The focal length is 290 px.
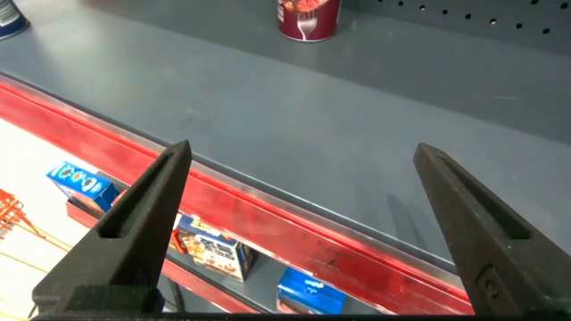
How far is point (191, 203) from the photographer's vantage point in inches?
8.20

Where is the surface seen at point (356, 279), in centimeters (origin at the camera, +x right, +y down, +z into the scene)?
(4.3, 7.2, 17.4)

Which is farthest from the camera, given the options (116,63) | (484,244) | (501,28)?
(501,28)

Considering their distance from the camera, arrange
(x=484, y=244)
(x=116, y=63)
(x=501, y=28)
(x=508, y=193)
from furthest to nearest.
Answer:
1. (x=501, y=28)
2. (x=116, y=63)
3. (x=508, y=193)
4. (x=484, y=244)

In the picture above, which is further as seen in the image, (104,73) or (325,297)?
(325,297)

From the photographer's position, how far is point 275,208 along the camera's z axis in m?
0.175

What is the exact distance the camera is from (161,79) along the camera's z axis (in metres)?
0.252

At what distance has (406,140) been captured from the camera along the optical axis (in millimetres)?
210

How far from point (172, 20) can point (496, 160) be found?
334 millimetres

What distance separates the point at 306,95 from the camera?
241 mm

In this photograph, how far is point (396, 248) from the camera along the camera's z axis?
0.161 m

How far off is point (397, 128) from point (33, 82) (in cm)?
30.8

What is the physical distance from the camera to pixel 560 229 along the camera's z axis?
16.7 cm

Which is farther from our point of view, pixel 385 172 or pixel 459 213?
pixel 385 172

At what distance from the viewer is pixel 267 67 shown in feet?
0.879

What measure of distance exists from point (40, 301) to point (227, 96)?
197 mm

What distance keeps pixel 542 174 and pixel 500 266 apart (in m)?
0.166

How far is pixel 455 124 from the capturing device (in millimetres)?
220

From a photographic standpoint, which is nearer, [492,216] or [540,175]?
[492,216]

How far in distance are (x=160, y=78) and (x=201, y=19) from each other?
111mm

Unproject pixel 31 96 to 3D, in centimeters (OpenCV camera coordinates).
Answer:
(-20.2, -5.0, 23.1)

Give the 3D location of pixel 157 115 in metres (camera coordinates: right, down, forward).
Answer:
(-0.097, -0.034, 0.223)

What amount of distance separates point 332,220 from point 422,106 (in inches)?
5.13
